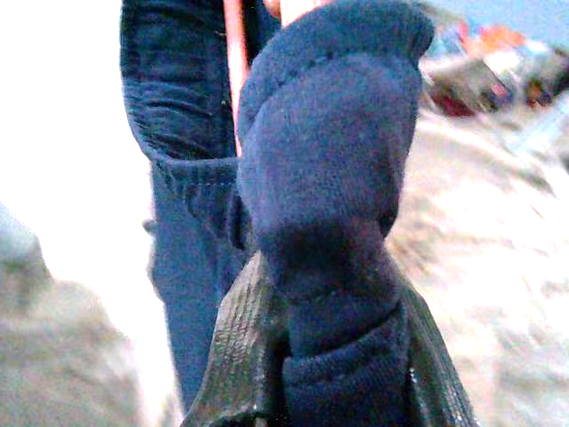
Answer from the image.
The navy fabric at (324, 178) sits 6 cm from the camera.
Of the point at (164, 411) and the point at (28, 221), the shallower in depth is the point at (164, 411).
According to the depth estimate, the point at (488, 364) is 90 cm from the camera.
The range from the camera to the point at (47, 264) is 77 cm.
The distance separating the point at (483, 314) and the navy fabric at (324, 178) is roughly 108 cm.
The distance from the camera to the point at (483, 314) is 96 cm.
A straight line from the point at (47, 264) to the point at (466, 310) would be 102 cm long.
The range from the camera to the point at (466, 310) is 96 cm.
